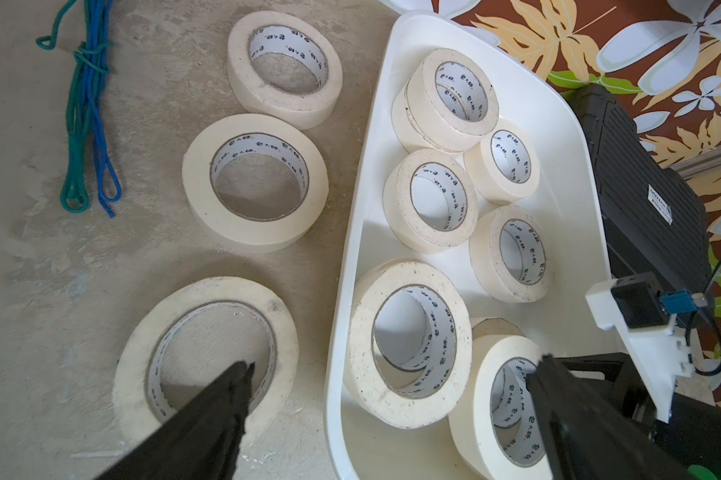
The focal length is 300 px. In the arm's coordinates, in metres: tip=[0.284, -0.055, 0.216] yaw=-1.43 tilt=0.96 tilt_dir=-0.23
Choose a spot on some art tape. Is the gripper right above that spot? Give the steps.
Art tape: at (530, 263)
Spot straight below the gripper: (298, 357)
Error right in the image ≈ 0.302 m
Error up in the image ≈ 0.106 m
Image right, in the arm's axes = (cos(yaw), sin(yaw)) = (cos(-1.43), sin(-1.43)) = (0.140, -0.990)
Image up, in the arm's axes = (-sin(yaw), cos(yaw)) = (0.990, 0.140)
Move = error right × image right + error up × image up = 0.302 × (0.140, -0.990) + 0.106 × (0.990, 0.140) = (0.147, -0.284) m
Goal = tip + move = (0.284, -0.055) + (0.147, -0.284) = (0.431, -0.339) m
Distance to move = √(0.147² + (-0.284)²) = 0.320 m
Lined up (within 0.02 m)? 0.320 ≥ 0.02, so no
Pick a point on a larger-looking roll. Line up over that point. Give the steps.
Larger-looking roll: at (415, 405)
Spot straight below the gripper: (298, 357)
Error right in the image ≈ 0.082 m
Error up in the image ≈ -0.031 m
Image right, in the arm's axes = (cos(yaw), sin(yaw)) = (cos(-1.43), sin(-1.43)) = (0.140, -0.990)
Image up, in the arm's axes = (-sin(yaw), cos(yaw)) = (0.990, 0.140)
Move = error right × image right + error up × image up = 0.082 × (0.140, -0.990) + (-0.031) × (0.990, 0.140) = (-0.019, -0.086) m
Goal = tip + move = (0.284, -0.055) + (-0.019, -0.086) = (0.265, -0.141) m
Distance to move = √((-0.019)² + (-0.086)²) = 0.088 m
Lined up before moving (within 0.02 m)? 0.088 ≥ 0.02, so no
